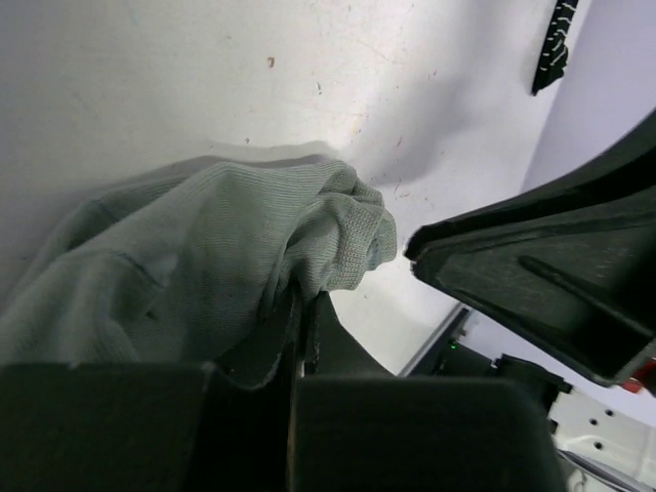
the light grey sock @ (206,257) distance from viewpoint (inches): 4.6
3D dist the point at (110,198) to the point at (62,297) (inches): 0.9
the point at (388,255) observed depth (inches): 6.3
measured distance the light grey sock @ (206,257) to the point at (388,255) (inches): 2.9
farther one between the point at (599,412) and the point at (110,198): point at (599,412)
the point at (50,245) distance from viewpoint (inches): 3.2
